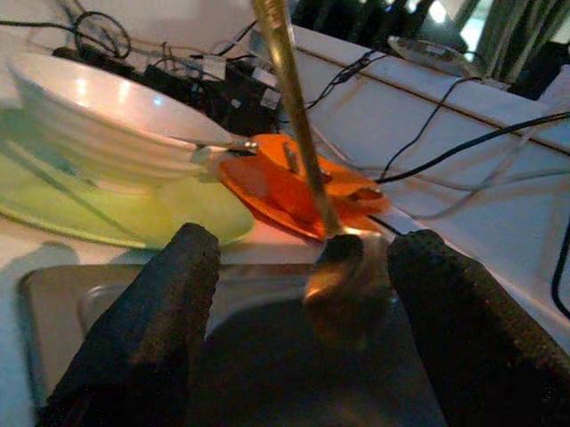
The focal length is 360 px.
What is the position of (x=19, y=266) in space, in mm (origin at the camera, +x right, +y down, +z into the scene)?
(-130, 27, 175)

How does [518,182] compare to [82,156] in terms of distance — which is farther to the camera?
[518,182]

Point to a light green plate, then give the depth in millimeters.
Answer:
[117, 219], 243 millimeters

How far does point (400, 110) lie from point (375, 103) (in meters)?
0.05

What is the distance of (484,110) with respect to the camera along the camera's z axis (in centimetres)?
45.4

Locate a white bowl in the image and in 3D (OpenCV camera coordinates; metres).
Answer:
(107,124), at (-0.105, -0.052, 0.211)

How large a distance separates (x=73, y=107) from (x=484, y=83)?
0.49m

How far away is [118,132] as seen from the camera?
216 mm

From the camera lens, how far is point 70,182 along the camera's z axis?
0.26 metres

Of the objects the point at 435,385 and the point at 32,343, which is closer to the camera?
the point at 435,385

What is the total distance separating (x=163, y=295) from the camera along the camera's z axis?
6.7 cm

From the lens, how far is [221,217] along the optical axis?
30.2 cm

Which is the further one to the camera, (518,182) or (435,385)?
(518,182)

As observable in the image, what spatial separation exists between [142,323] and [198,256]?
0.02 metres

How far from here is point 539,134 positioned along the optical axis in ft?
1.34

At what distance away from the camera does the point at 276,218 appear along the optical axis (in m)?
0.38

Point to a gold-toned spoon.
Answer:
(335, 259)

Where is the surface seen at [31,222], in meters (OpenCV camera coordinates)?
(-0.138, 0.006, 0.194)

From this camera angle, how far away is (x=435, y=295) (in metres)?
0.08

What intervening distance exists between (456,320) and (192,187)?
0.30m
